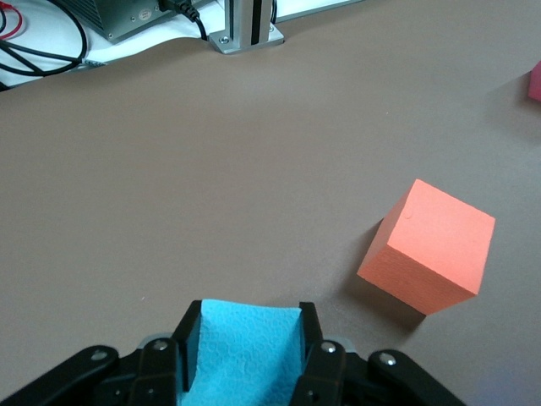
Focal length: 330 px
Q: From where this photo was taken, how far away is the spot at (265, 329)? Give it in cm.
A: About 14.2 centimeters
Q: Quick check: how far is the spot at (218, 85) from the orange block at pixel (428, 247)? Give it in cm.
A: About 26.1 centimeters
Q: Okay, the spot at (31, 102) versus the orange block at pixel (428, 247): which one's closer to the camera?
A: The orange block at pixel (428, 247)
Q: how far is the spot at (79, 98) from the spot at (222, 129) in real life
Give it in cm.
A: About 14.5 centimeters
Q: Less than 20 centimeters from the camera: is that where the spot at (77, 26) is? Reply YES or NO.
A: NO
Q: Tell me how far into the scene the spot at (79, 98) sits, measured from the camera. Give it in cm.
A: About 31.8 centimeters
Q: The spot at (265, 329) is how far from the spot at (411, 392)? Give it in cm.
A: About 6.6 centimeters
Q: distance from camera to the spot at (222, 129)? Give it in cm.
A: About 31.6 centimeters
